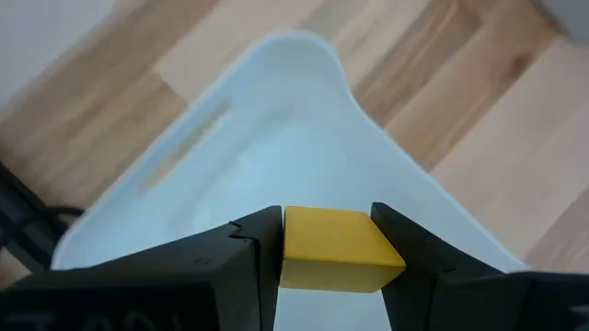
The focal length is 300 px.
The yellow block is approximately 0.03 meters in width.
Relative to the camera, the yellow block sits at a depth of 0.08 meters.
